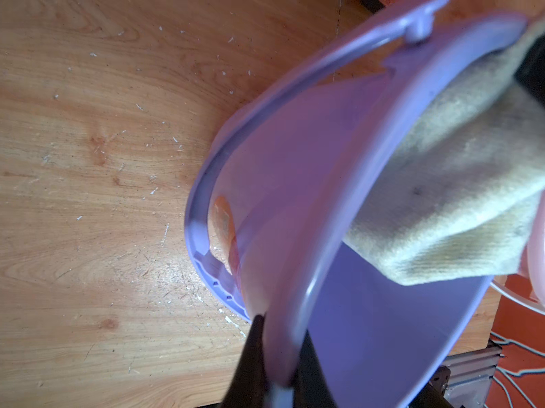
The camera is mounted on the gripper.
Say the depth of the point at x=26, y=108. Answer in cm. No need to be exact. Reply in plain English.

Somewhere near 19 cm.

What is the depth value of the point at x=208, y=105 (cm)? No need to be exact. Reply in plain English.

Around 24 cm.

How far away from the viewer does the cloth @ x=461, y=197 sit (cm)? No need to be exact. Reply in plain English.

Close to 9 cm.

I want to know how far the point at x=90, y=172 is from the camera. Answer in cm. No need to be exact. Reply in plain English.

It's 21 cm away.

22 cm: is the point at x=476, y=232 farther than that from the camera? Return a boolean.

False

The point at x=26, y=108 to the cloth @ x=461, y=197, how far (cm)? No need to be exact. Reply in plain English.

roughly 30 cm

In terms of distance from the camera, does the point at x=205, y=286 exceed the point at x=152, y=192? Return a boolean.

True

